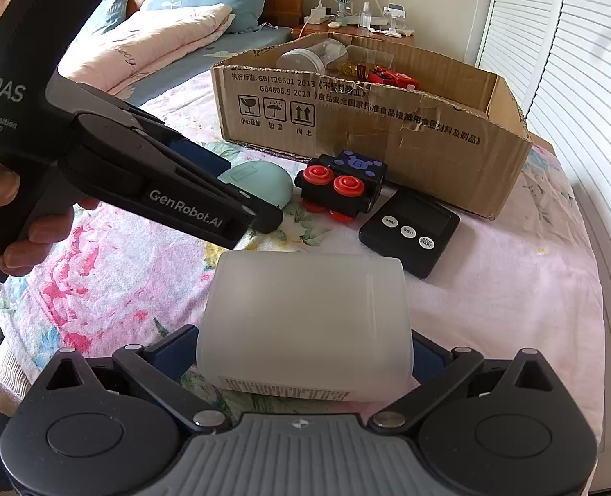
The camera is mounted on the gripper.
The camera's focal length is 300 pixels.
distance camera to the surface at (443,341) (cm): 15.0
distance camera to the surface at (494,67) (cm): 87.3
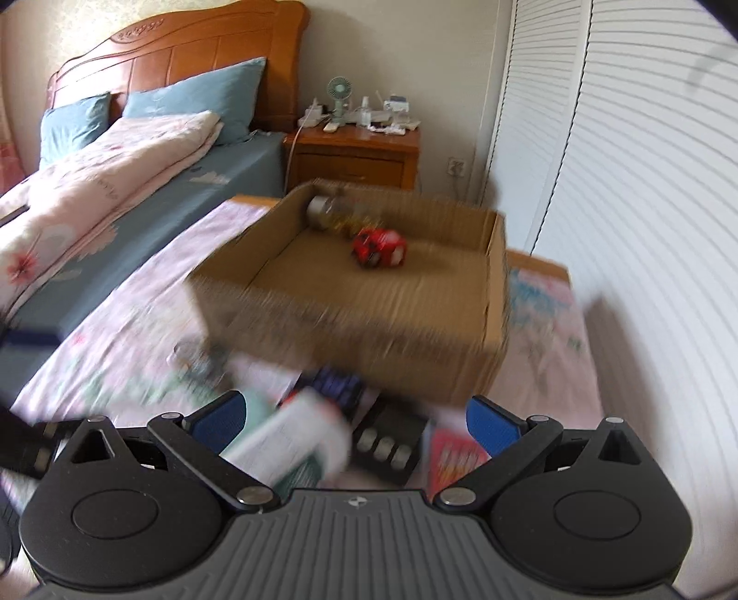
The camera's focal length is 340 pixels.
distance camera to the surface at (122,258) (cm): 57.2
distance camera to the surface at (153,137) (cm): 87.8
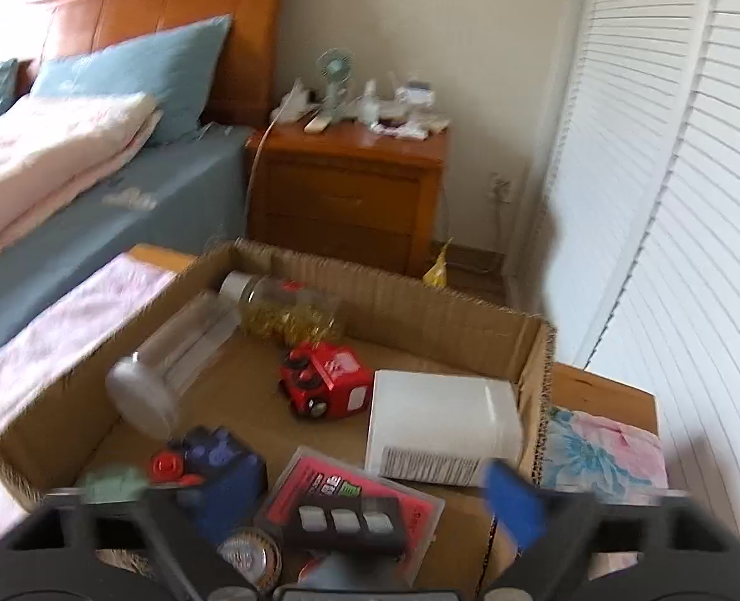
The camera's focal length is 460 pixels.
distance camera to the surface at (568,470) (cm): 28.6
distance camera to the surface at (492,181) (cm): 144.7
